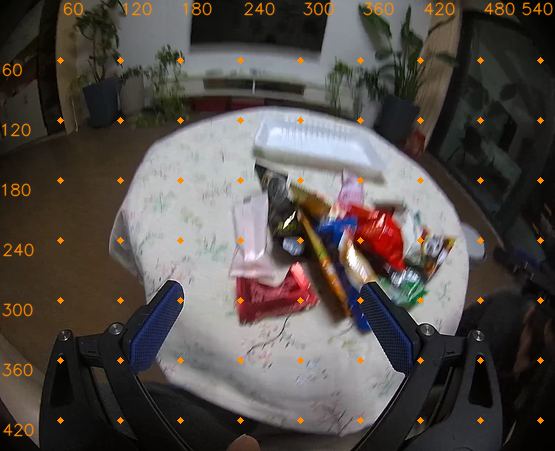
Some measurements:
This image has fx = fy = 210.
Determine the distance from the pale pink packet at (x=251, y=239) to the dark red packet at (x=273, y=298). roughly 3.3 in
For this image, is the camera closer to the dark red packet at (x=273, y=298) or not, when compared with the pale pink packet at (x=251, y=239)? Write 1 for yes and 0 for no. 1
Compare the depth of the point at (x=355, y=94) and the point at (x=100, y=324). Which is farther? the point at (x=355, y=94)
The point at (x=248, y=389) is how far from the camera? roughly 5.4 in
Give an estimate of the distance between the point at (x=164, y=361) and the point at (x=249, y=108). roughly 91.8 in
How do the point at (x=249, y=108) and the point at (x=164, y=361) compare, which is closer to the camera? the point at (x=164, y=361)
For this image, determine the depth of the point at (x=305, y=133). roughly 20.0 in
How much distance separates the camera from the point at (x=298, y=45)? roughly 67.3 in
